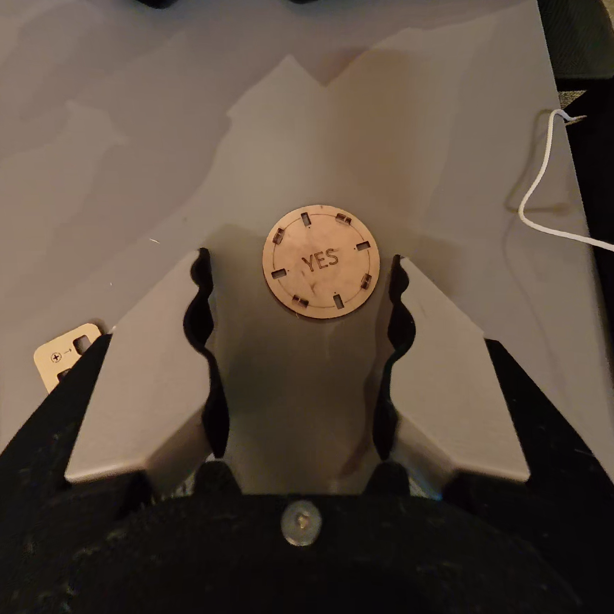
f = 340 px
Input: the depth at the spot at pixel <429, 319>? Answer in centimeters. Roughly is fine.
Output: 10
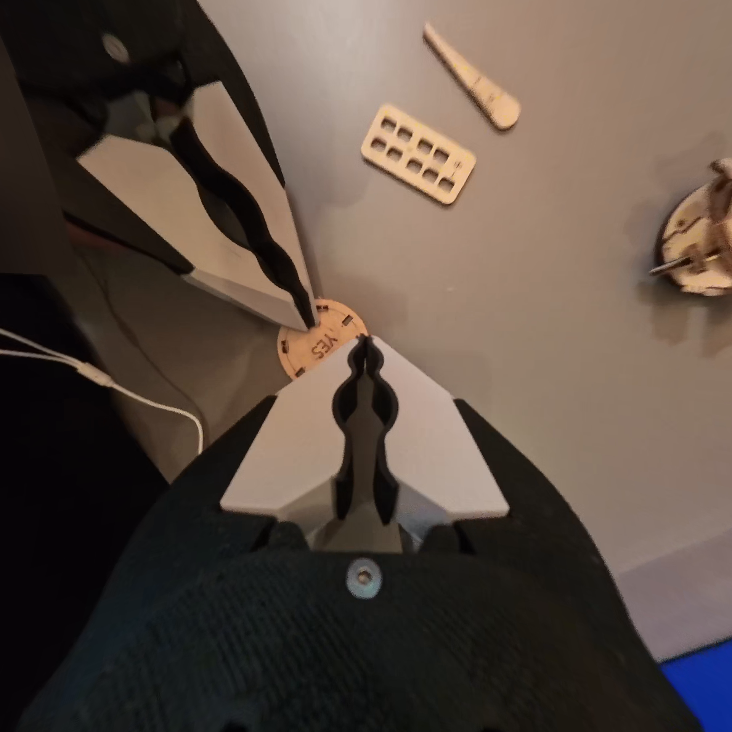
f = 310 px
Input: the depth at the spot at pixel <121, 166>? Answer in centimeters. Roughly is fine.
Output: 10
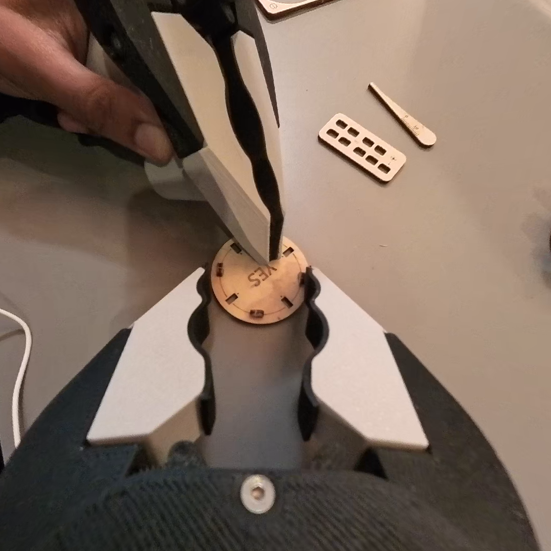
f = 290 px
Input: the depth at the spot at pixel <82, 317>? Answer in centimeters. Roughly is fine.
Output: 14
